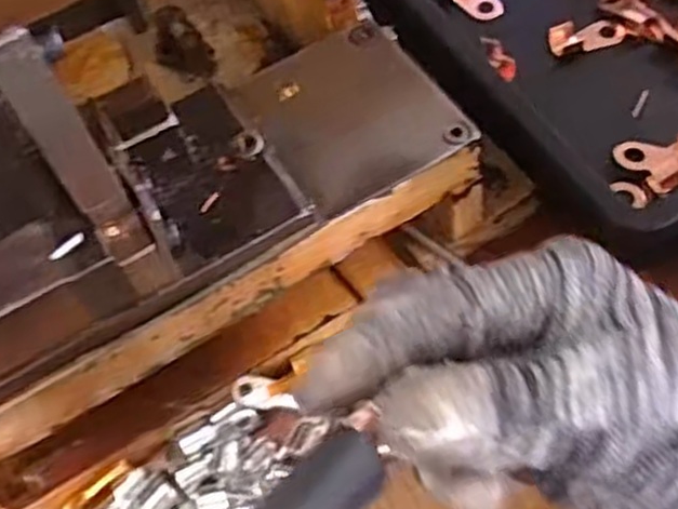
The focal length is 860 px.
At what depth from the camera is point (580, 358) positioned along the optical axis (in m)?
0.207

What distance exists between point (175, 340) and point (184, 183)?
58 mm

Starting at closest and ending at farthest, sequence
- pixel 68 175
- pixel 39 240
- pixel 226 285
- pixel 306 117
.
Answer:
pixel 68 175, pixel 39 240, pixel 226 285, pixel 306 117

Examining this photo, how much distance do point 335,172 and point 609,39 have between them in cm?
20.6

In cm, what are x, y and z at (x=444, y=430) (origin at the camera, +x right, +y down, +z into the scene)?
(2.3, 3.7, 19.1)

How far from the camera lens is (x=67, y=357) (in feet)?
0.982

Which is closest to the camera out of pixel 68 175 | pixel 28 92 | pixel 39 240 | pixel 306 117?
pixel 28 92

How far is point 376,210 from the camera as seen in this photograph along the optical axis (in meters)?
0.329

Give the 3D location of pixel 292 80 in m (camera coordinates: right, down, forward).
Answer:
(-0.020, -0.073, 0.358)

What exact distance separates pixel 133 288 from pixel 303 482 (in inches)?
5.37

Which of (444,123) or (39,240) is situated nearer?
(39,240)

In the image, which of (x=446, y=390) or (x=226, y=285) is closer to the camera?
(x=446, y=390)

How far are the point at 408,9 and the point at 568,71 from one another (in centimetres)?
9.6

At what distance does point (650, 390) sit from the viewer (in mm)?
205

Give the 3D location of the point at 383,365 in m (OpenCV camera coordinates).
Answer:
(0.011, 0.026, 0.208)

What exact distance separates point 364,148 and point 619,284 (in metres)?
0.141

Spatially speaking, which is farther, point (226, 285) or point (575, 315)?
point (226, 285)

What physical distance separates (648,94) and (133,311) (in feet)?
0.923

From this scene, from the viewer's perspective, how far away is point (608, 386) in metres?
0.204

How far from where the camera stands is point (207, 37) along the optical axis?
0.482 metres

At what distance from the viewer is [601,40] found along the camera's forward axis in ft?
1.487

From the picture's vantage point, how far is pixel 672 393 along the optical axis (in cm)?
20.6

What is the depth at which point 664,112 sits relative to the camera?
0.421m
